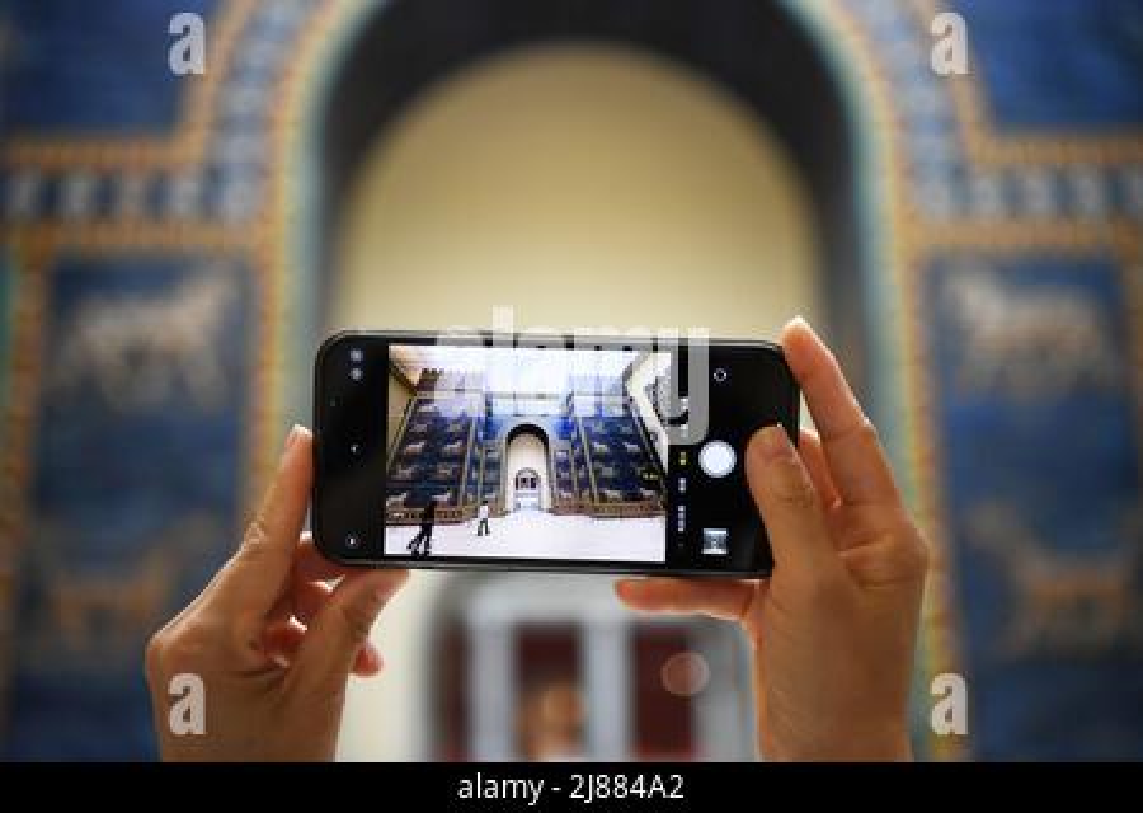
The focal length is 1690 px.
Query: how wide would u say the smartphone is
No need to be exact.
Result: roughly 7 cm
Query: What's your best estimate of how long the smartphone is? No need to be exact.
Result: roughly 15 cm
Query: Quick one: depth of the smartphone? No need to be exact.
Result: roughly 52 cm
